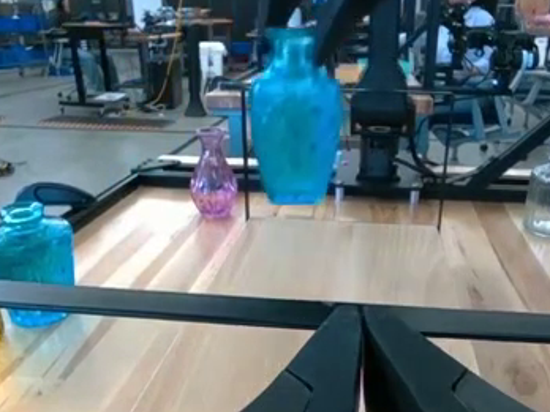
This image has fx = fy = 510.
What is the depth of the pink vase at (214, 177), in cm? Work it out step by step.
Real size ≈ 11.7 cm
Edge pixels: (214, 127), (214, 218)
Apparent size = 218 - 127 = 91 px
Distance = focal length · real size / apparent size = 510 · 11.7 / 91 = 65.6 cm
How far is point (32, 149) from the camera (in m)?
4.259
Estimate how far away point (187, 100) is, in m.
5.712
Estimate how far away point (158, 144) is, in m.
4.382
